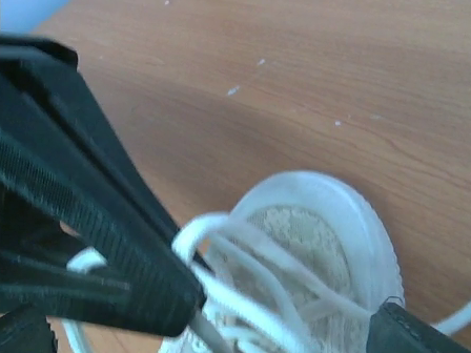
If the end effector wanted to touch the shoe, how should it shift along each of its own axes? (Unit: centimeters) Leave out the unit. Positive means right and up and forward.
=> 1.3, 0.0, 0.1
